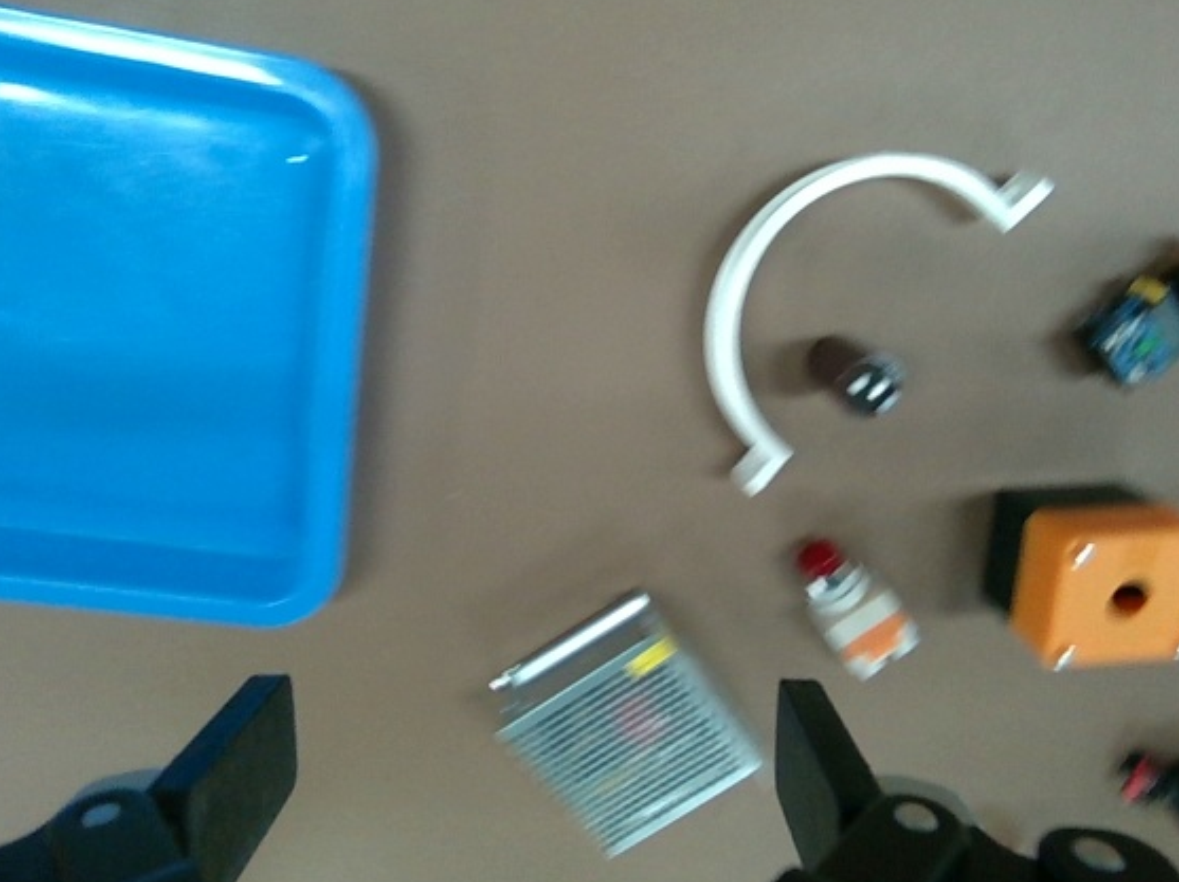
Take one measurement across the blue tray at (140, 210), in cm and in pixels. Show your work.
Physical size ≈ 26.4 cm
Edge pixels: (98, 608), (143, 35)
Size in the image = √((143 − 98)² + (608 − 35)²) = 575 px
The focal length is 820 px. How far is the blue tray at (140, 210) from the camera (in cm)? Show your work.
Depth = focal length × physical size / size in the image = 820 × 26.4 / 575 = 37.6 cm
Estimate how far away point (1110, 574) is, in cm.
39.7
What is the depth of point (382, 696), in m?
0.460
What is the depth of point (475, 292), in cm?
39.4
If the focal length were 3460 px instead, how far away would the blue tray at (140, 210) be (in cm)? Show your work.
Depth = focal length × physical size / size in the image = 3460 × 26.4 / 575 = 158.9 cm
